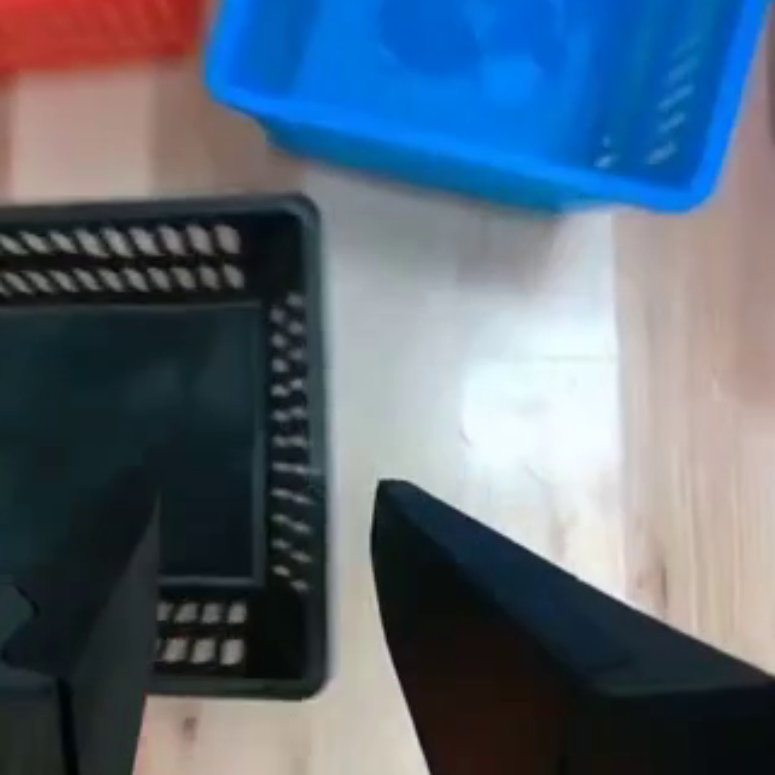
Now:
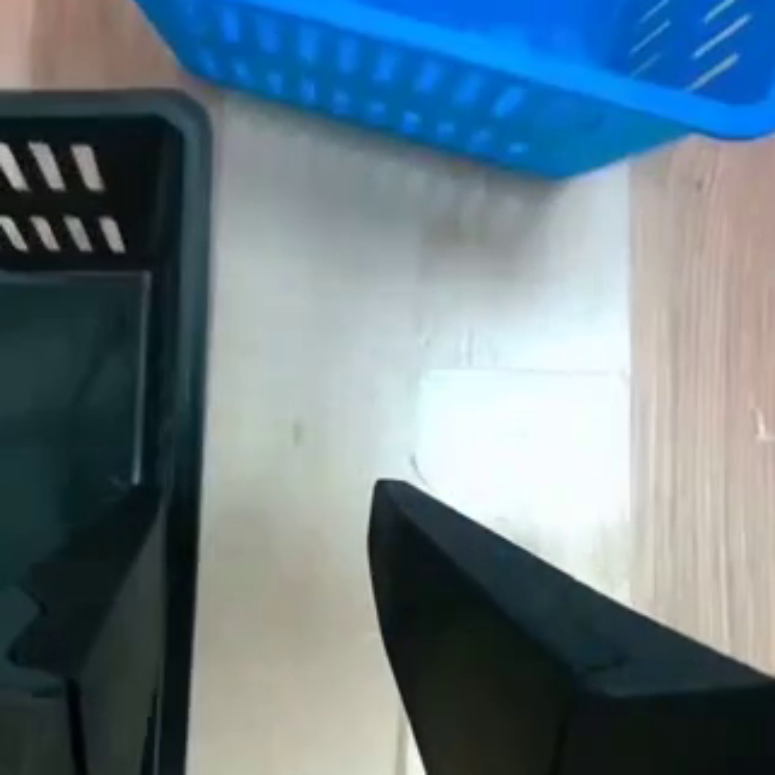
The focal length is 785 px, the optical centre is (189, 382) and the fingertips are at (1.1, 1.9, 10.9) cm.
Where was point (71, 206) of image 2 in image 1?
[206, 262]
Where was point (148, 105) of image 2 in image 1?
[276, 203]
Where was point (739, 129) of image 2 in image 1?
[674, 206]
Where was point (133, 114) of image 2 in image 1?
[265, 209]
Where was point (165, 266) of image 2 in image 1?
[276, 302]
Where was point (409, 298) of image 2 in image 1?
[452, 305]
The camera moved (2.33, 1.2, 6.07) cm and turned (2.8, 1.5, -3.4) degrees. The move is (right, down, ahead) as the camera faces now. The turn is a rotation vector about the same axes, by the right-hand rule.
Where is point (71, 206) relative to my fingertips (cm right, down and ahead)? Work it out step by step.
Match in image 1: (206, 262)
Lens distortion: small
With the camera's turn undone = (206, 262) rotated by (-2.8, -1.5, 3.4) degrees = (191, 302)
Disparity in x = 191 - 71 = 120 px
Pixels from centre = 191 - 189 = 2 px
Depth = (focal length * move right - pixels from centre * move ahead) / disparity = (785 * 2.33 - 2 * 6.07) / 120 = (1829.05 - 12.14) / 120 = 1816.91 / 120 = 15.1 cm
Right of the camera = (x - centre x) * depth / focal length = (71 - 189) * 15.1 / 785 = -2.3 cm
Down from the camera = (y - centre y) * depth / focal length = (206 - 382) * 15.1 / 785 = -3.4 cm
From the fingertips = (right, down, depth) - fingertips = (-2.3, -3.4, 15.1) - (1.1, 1.9, 10.9) = (-3.4, -5.3, 4.2) cm
Would closing now pinch that exact spot? no
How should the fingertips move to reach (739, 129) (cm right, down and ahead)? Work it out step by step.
Match in image 1: (674, 206)
Lens distortion: small
With the camera's turn undone = (674, 206) rotated by (-2.8, -1.5, 3.4) degrees = (650, 276)
Disparity in y = 276 - 129 = 147 px
Pixels from centre = 276 - 382 = -106 px
Depth = (focal length * move down - pixels from centre * move ahead) / disparity = (785 * 1.2 - (-106) * 6.07) / 147 = (942 - (-643.42)) / 147 = 1585.42 / 147 = 10.8 cm
Right of the camera = (x - centre x) * depth / focal length = (739 - 189) * 10.8 / 785 = 7.6 cm
Down from the camera = (y - centre y) * depth / focal length = (129 - 382) * 10.8 / 785 = -3.5 cm
From the fingertips = (right, down, depth) - fingertips = (7.6, -3.5, 10.8) - (1.1, 1.9, 10.9) = (6.5, -5.4, -0.1) cm
Would closing now pinch that exact spot? no
